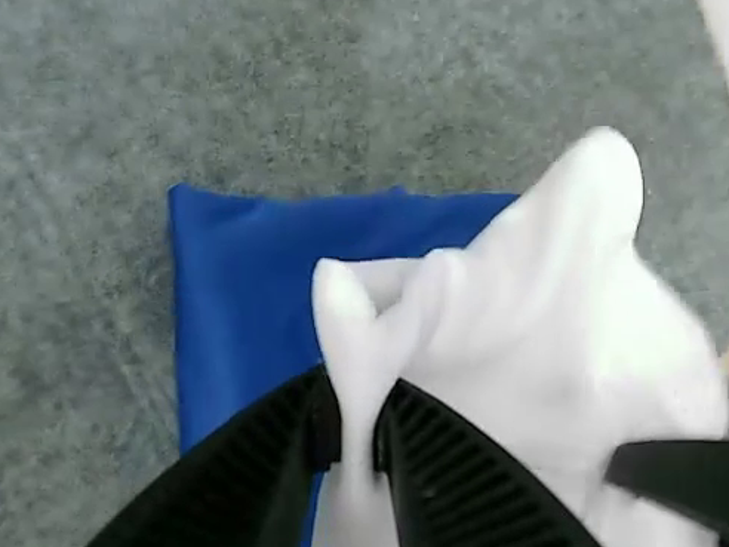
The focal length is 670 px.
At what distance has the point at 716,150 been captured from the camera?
1.514ft

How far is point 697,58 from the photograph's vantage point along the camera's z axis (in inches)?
18.31

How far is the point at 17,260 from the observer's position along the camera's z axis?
0.831 feet

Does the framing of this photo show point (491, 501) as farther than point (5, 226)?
No

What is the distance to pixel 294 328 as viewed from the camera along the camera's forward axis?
0.938 feet

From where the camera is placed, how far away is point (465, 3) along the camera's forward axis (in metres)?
0.374

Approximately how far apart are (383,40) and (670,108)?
21.7 cm

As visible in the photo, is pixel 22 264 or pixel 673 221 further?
pixel 673 221

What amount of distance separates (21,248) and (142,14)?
111 millimetres

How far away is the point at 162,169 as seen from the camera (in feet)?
0.927

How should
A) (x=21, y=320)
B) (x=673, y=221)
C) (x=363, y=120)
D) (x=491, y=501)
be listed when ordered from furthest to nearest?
(x=673, y=221) > (x=363, y=120) > (x=21, y=320) > (x=491, y=501)

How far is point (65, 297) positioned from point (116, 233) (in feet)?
0.102

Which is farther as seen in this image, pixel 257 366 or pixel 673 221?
pixel 673 221

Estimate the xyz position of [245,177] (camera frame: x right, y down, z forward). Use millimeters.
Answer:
(-53, -43, 299)

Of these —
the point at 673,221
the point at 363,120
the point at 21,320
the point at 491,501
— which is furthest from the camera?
the point at 673,221

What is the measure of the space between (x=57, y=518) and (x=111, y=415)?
39 mm

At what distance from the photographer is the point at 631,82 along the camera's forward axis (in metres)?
0.429

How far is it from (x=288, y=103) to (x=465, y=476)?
0.808 ft

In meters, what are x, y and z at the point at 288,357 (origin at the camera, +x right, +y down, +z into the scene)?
(-0.032, 0.035, 0.283)

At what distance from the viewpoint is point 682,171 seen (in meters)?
0.441

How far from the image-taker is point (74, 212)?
0.265 meters

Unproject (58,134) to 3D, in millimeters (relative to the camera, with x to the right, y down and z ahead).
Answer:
(-119, -54, 267)
